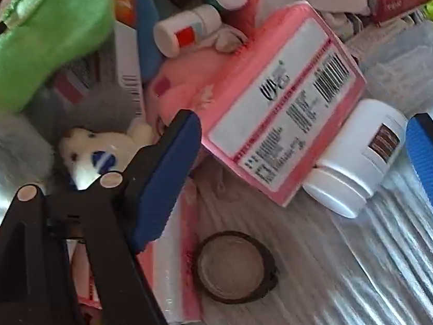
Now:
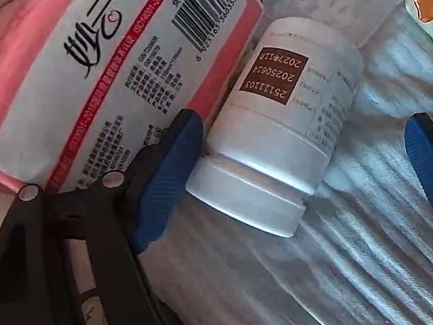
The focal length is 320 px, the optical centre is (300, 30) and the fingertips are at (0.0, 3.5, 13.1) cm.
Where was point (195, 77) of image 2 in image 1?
[324, 116]
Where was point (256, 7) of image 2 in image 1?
[361, 81]
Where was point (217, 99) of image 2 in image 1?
[334, 130]
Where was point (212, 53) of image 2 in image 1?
[334, 104]
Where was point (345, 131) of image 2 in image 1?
[397, 158]
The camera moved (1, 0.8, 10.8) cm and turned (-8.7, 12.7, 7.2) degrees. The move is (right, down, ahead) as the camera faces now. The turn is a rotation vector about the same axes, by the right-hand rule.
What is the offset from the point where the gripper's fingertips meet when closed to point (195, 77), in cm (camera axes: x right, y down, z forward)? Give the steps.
In image 1: (324, 116)
Lens distortion: too large to triangulate
Estimated depth ≈ 11.9 cm
Right of the camera ≈ -4.1 cm
Down from the camera ≈ 1.8 cm
From the fingertips = (right, down, depth) - fingertips = (-4.1, 1.8, 11.9) - (0.0, 3.5, 13.1) = (-4.1, -1.7, -1.2) cm
Is that point where the fingertips would close? no
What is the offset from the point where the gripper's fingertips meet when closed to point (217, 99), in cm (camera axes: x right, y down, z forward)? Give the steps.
In image 1: (334, 130)
Lens distortion: too large to triangulate
Estimated depth ≈ 13.2 cm
Right of the camera ≈ -3.5 cm
Down from the camera ≈ 3.0 cm
From the fingertips = (right, down, depth) - fingertips = (-3.5, 3.0, 13.2) - (0.0, 3.5, 13.1) = (-3.5, -0.5, 0.1) cm
Is that point where the fingertips would close? maybe
